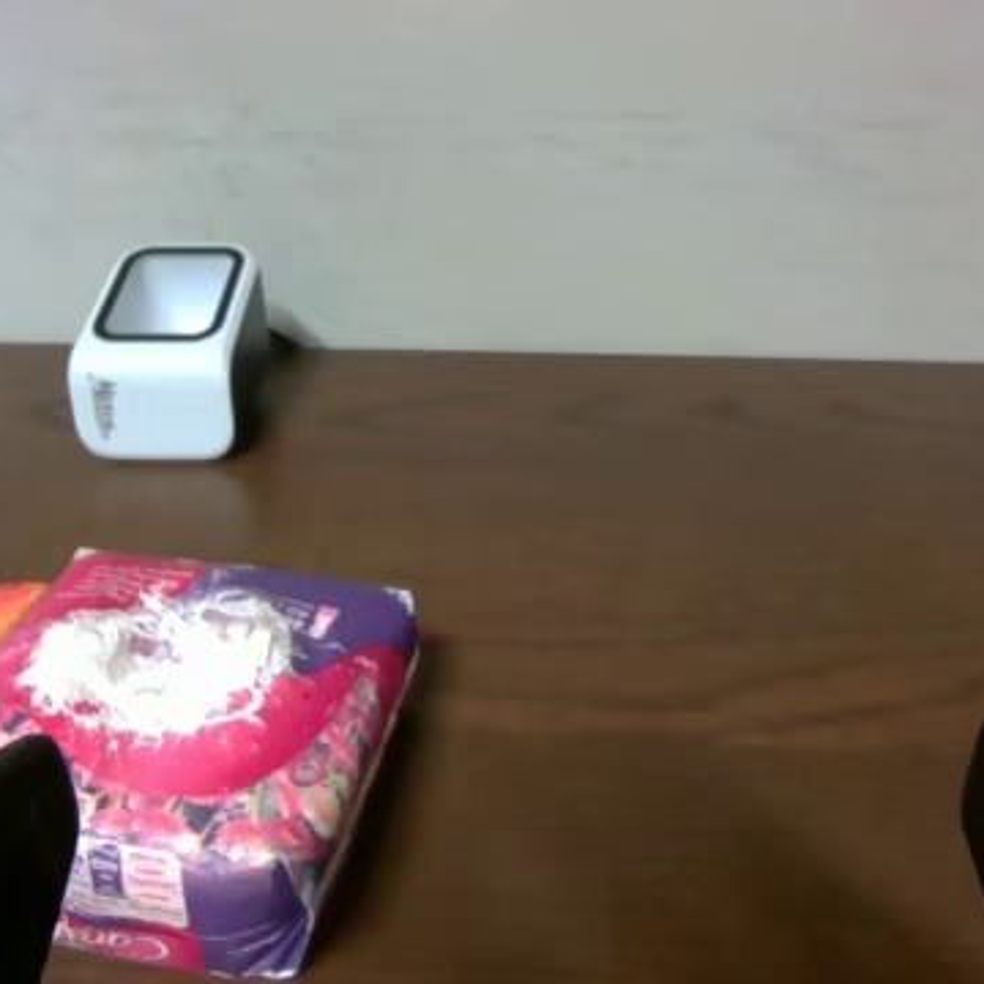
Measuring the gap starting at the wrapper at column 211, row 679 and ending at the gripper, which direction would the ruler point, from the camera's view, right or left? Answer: right
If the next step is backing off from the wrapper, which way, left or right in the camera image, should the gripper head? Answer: right
